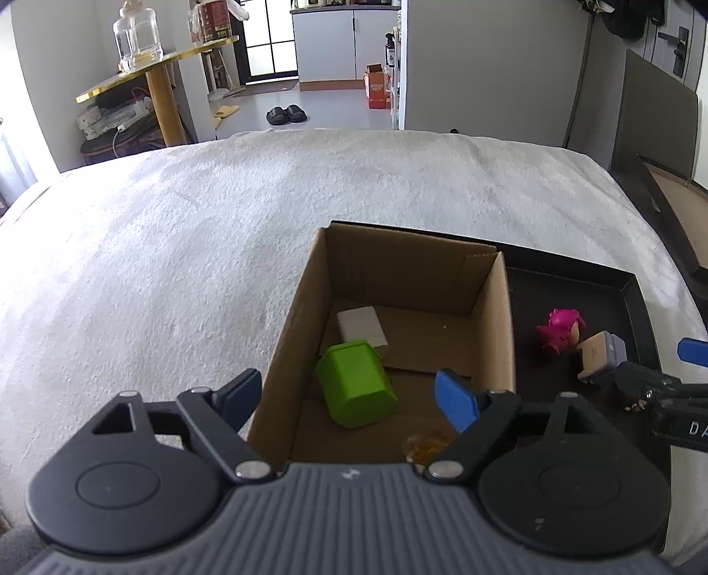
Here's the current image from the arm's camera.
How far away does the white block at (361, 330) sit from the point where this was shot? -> 11 in
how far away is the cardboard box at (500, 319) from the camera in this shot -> 9 in
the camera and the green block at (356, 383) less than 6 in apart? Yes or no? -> No
